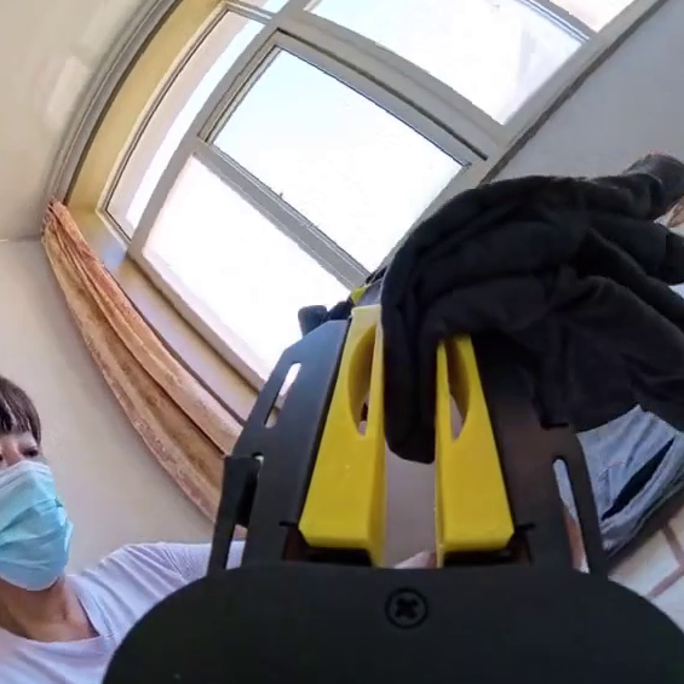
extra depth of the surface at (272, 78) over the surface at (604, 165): 1.8 feet
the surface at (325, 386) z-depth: 0.3 feet
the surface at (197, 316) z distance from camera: 5.7 feet
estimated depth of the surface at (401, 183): 4.1 feet
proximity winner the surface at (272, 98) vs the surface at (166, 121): the surface at (272, 98)
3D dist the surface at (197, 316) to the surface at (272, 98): 3.7 feet
